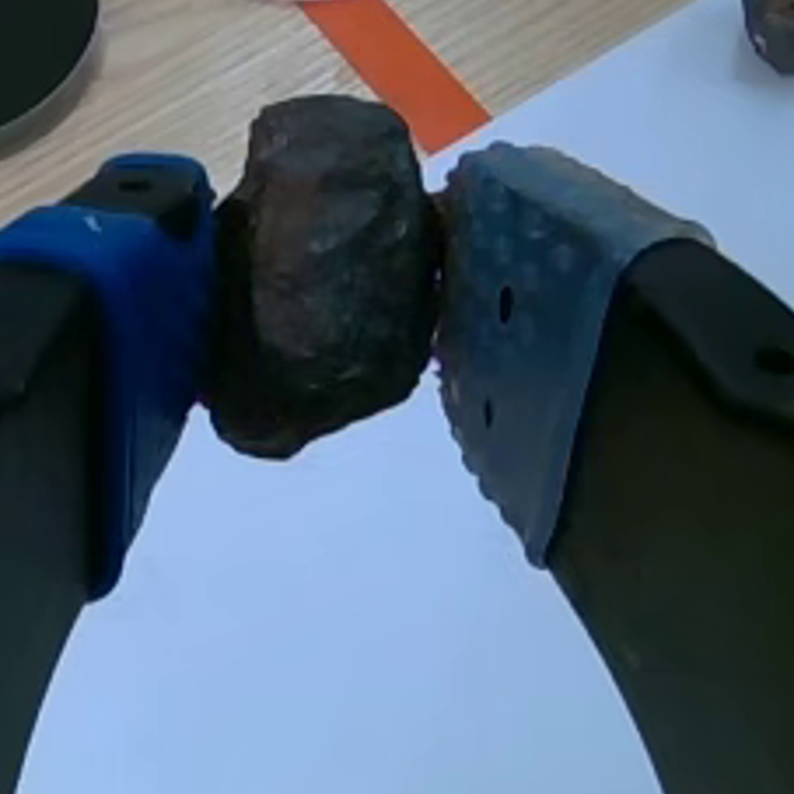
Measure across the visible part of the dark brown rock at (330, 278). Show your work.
Actual size ≈ 2.3 cm
Edges: (217, 269), (437, 287)
Size in the image = sqrt((437 - 217)^2 + (287 - 269)^2) = 221 px
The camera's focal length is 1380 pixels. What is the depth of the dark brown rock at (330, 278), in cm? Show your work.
Distance from the camera = focal length * actual size / size in the image = 1380 * 2.3 / 221 = 14.4 cm
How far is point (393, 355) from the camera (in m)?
0.141
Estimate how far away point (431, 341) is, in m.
0.148
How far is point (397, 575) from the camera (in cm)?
29.2
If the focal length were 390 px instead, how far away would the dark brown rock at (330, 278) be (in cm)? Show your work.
Distance from the camera = focal length * actual size / size in the image = 390 * 2.3 / 221 = 4.1 cm
